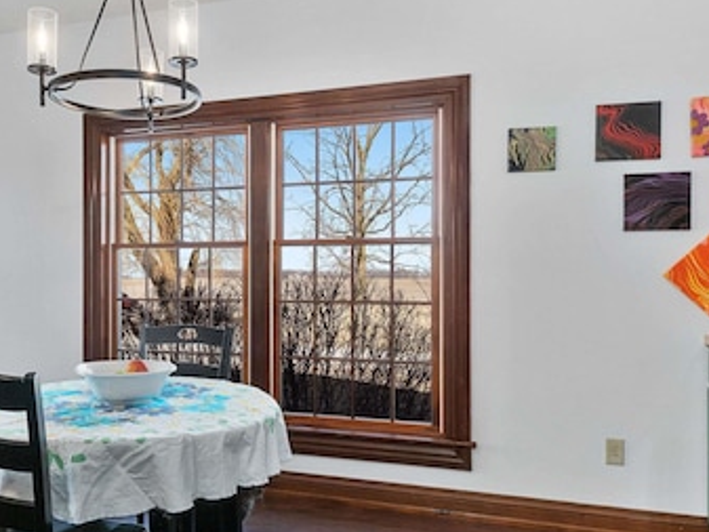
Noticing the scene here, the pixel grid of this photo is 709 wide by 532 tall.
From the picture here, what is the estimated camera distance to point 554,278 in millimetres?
3765

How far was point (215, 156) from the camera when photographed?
4.22 metres

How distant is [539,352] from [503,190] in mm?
842

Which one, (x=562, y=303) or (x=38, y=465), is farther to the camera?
(x=562, y=303)

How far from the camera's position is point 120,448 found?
187 centimetres

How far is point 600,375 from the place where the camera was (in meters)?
3.72

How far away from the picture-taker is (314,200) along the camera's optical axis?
13.4ft

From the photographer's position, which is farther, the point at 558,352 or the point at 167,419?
the point at 558,352

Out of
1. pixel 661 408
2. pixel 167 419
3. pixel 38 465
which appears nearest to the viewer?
pixel 38 465

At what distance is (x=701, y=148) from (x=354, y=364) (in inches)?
78.2

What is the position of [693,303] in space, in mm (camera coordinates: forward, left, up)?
(3639, -1551, -180)

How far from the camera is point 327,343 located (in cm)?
408

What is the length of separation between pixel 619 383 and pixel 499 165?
1222 mm

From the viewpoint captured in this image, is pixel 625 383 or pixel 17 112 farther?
pixel 17 112

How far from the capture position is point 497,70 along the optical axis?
3.83 meters

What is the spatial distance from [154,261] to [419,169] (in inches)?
67.2

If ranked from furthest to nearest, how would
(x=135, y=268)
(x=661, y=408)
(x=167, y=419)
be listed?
(x=135, y=268), (x=661, y=408), (x=167, y=419)

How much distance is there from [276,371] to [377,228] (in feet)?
3.29

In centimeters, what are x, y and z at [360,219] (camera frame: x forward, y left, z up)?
(403, -2, 26)

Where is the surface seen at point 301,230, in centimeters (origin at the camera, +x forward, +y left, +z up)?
(409, 32, 21)

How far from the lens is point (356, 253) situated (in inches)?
159

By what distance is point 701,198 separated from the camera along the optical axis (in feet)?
11.9

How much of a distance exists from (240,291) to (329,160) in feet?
3.02
